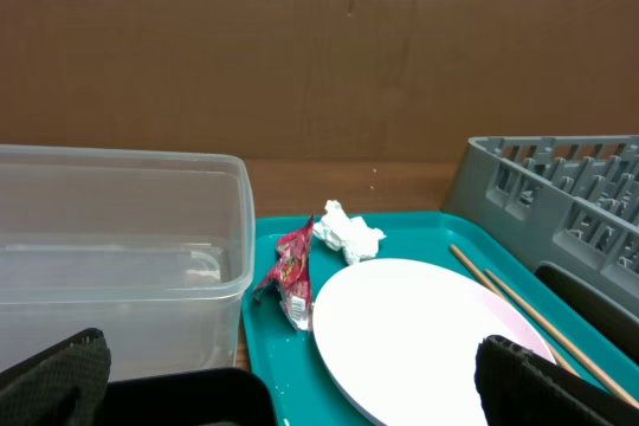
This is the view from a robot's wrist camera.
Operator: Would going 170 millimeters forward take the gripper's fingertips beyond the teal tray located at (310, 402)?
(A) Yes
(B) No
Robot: (A) Yes
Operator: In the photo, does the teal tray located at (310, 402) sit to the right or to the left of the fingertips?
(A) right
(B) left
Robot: (A) right
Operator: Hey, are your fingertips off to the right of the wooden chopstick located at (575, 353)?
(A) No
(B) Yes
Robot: (A) No
